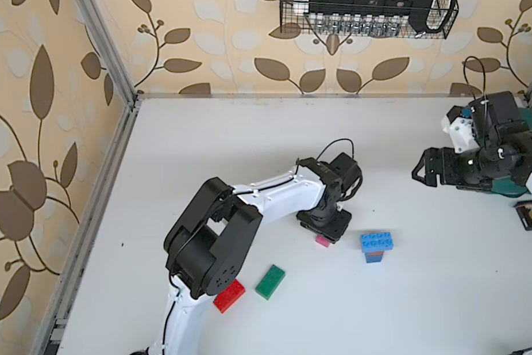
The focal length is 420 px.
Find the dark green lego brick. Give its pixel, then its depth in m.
(272, 277), 0.878 m
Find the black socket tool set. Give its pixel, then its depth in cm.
(418, 4), 84.8 cm
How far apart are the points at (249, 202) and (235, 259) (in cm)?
7.5
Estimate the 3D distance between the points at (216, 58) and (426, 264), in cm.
74.7
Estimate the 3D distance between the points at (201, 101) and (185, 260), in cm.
74.6
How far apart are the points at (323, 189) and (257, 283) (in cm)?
31.6
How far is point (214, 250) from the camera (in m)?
0.531
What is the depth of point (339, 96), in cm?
126.2
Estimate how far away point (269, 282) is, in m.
0.873
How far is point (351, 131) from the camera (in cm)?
98.1
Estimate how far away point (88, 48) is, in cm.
107.5
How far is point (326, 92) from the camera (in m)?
1.256
